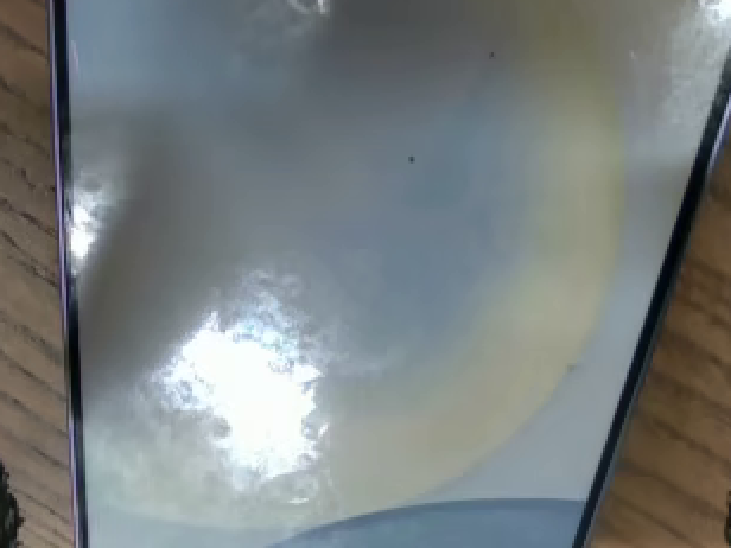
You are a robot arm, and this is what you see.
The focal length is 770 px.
the depth at point (698, 340)?
a. 13.0 in
b. 4.2 in
c. 7.4 in

b.

In this photo, does point (613, 482) lie less than 2.1 in from the point the shot was taken from?
a. No
b. Yes

a.

Estimate depth: point (240, 88).
a. 15.2 in
b. 7.3 in
c. 3.5 in
d. 31.5 in

c.

